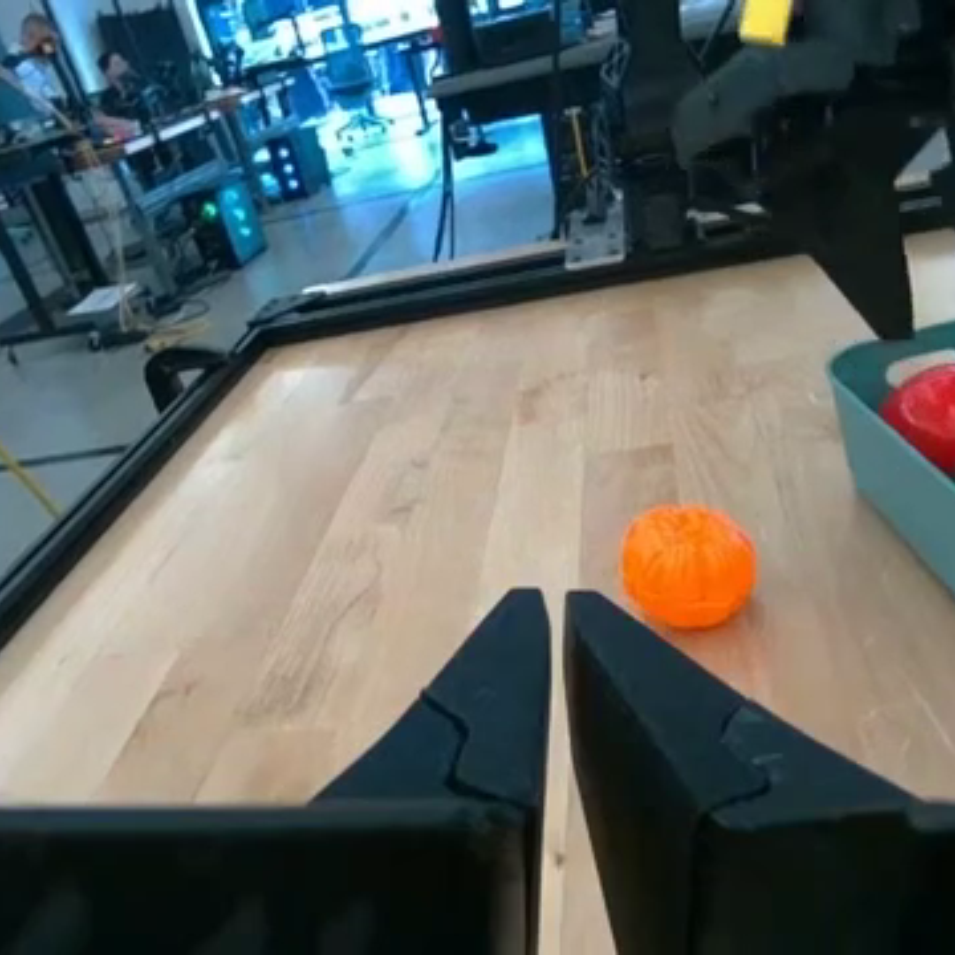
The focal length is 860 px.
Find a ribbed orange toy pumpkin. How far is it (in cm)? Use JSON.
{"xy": [691, 555], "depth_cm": 32.5}
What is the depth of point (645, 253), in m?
0.716
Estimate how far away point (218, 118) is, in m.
4.354
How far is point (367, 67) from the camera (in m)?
4.525
